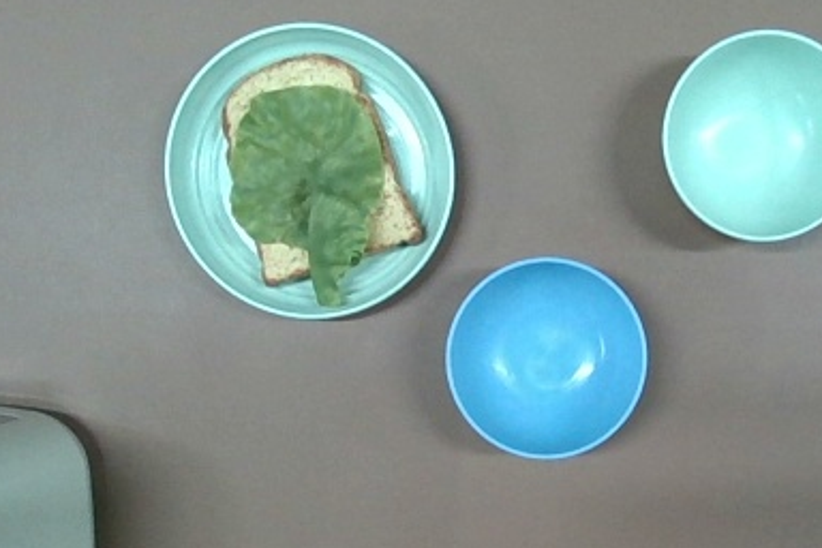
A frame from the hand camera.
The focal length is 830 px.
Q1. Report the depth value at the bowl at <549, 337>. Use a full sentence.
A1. The bowl at <549, 337> has a depth from the camera of 59.6 cm.

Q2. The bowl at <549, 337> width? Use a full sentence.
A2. To fit around the bowl at <549, 337>, the fingers should spread 13.7 cm.

